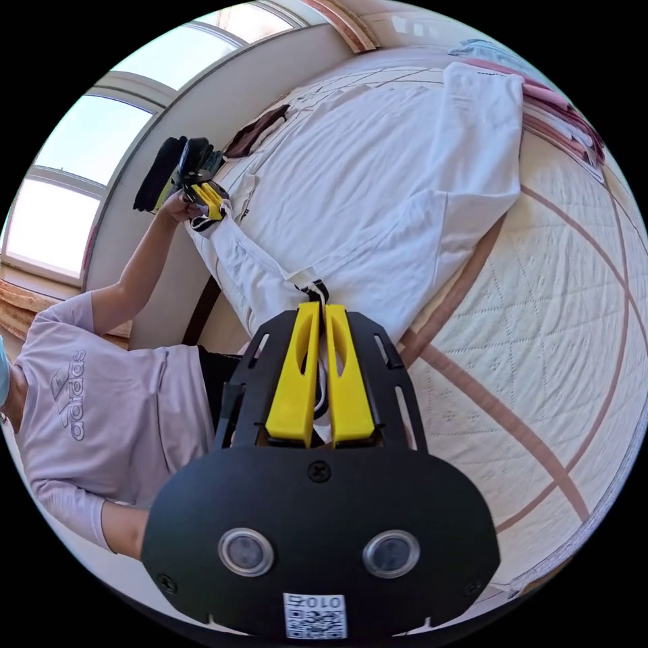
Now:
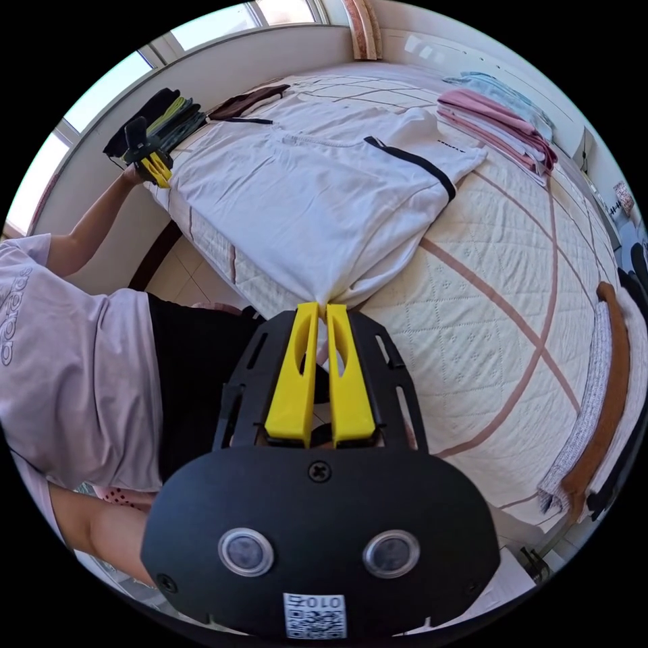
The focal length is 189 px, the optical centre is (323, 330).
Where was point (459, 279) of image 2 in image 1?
[470, 407]
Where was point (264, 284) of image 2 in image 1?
hidden
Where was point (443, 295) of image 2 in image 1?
[442, 428]
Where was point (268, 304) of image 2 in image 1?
hidden
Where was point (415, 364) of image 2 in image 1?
hidden
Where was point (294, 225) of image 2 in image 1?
hidden
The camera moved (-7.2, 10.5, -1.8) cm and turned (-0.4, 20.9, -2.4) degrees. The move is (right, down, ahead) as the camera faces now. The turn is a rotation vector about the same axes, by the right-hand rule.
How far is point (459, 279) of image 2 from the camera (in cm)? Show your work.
Same point in image 1: (470, 407)
Lens distortion: too large to triangulate
Depth by eye: about 14.9 cm
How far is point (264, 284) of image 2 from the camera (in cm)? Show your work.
Same point in image 1: hidden, so can't triangulate
Depth by eye: about 21.4 cm
